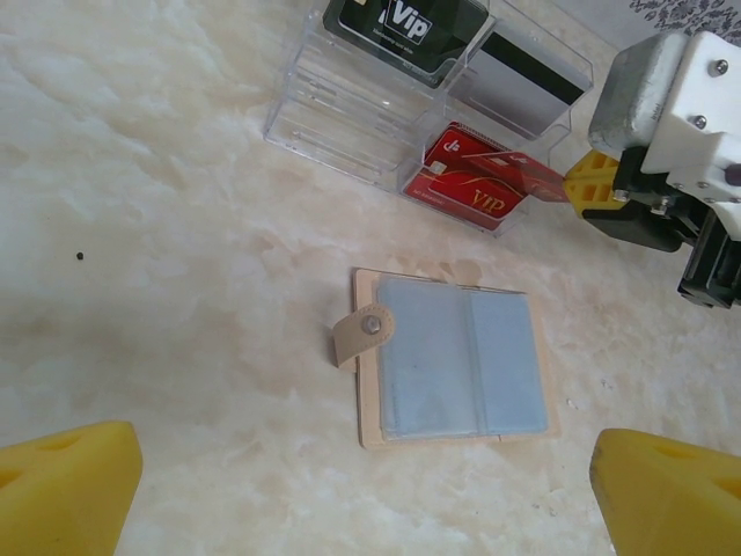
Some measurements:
Operator: If the red card located at [527, 175] stays put, which way does the black card located at [405, 23] go to reach it, right or left?
Robot: right
Operator: Given the location of the card holder located at [452, 353], what camera-frame translation (left/right, up/down, forward/back) would bring the black card located at [405, 23] to it?
Robot: 3.0 centimeters right; 20.1 centimeters down; 1.4 centimeters forward
Operator: In the image, should the red card located at [527, 175] move up or down to reach the black card located at [405, 23]?
Robot: up
